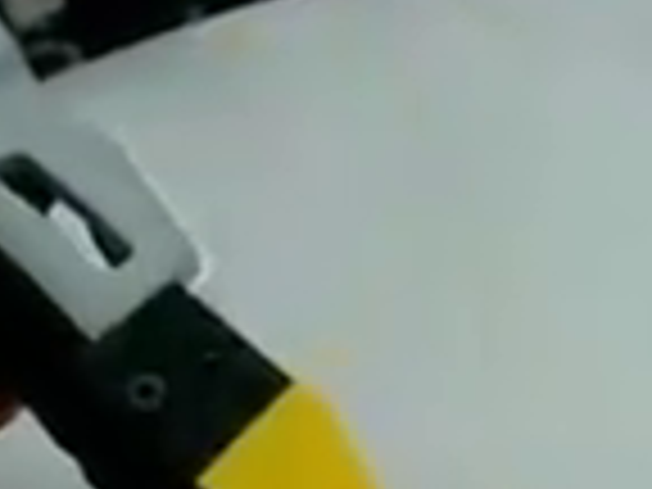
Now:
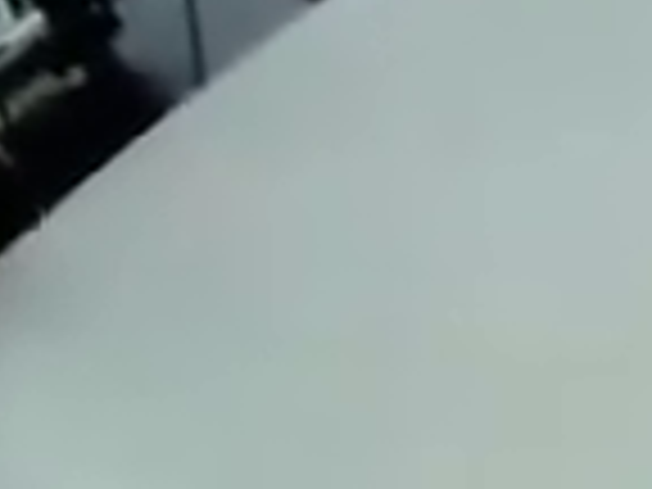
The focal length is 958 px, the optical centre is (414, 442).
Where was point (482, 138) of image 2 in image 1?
out of view
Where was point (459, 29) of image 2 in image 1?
out of view
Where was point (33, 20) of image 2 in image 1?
out of view
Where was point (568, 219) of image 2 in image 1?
out of view
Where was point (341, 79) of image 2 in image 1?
out of view
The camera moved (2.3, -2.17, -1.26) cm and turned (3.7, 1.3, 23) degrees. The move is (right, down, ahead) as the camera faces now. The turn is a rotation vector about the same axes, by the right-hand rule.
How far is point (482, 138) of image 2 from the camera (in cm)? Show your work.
Match in image 1: out of view, so can't triangulate
Estimated depth ≈ 36.6 cm
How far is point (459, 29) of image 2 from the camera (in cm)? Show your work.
Match in image 1: out of view, so can't triangulate
Estimated depth ≈ 49.4 cm
